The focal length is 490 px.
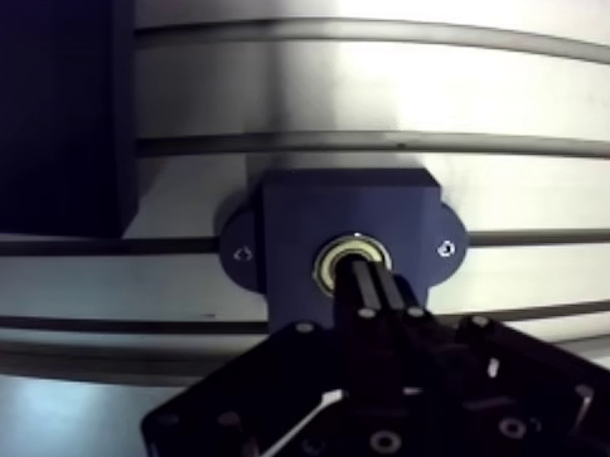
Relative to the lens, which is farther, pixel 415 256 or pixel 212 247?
pixel 212 247

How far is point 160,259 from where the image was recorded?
0.765 feet

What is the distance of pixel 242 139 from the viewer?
21.4 cm

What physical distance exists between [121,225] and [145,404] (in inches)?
4.97

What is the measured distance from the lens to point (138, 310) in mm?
245

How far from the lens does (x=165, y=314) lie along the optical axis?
246 millimetres

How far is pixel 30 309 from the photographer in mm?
242

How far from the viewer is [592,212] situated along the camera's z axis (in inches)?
9.14

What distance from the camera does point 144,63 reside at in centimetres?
19.2

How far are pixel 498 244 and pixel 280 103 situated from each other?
0.13m

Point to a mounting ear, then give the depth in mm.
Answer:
(446, 248), 227 mm

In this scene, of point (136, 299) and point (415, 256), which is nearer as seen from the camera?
point (415, 256)

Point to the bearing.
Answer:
[329, 258]

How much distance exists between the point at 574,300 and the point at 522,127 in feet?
0.38

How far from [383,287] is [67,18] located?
167 millimetres

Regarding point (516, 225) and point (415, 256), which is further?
point (516, 225)

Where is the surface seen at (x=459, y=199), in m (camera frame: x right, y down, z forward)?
(0.075, -0.014, 0.226)

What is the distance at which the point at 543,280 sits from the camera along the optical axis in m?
0.25

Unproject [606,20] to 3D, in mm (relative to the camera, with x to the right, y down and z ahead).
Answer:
(149, -102, 188)
